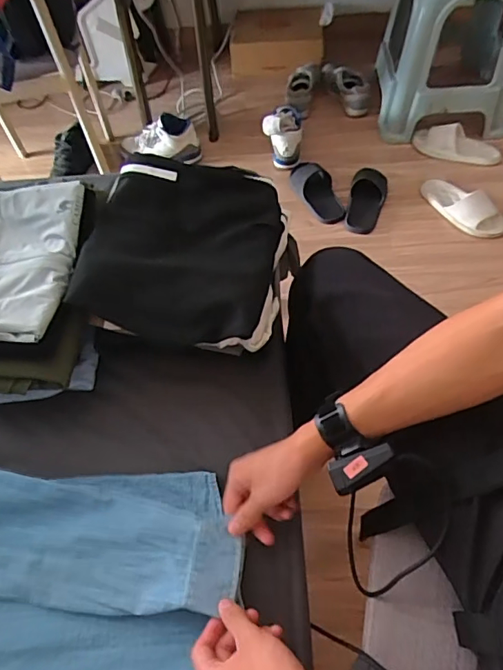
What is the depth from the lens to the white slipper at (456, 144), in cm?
150.7
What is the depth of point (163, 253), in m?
0.64
